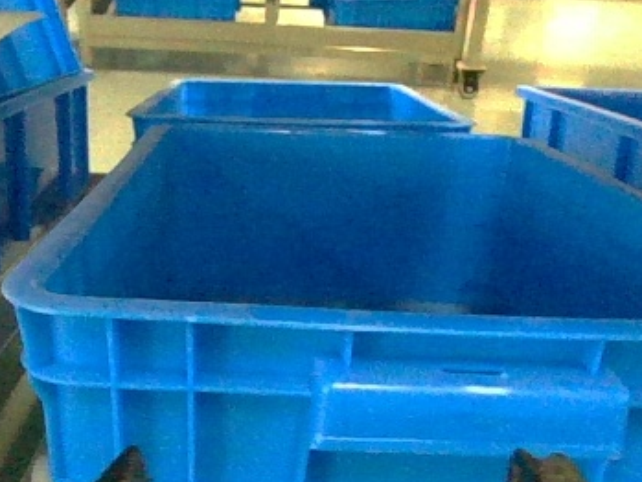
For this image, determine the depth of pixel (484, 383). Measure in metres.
0.237 metres
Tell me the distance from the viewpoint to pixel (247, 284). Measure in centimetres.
65.8 centimetres
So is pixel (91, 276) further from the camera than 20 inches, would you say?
no
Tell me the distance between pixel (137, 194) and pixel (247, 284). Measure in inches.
8.9 inches
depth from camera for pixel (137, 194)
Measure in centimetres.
44.9 centimetres
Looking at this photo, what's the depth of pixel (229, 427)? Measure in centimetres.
25.0 centimetres
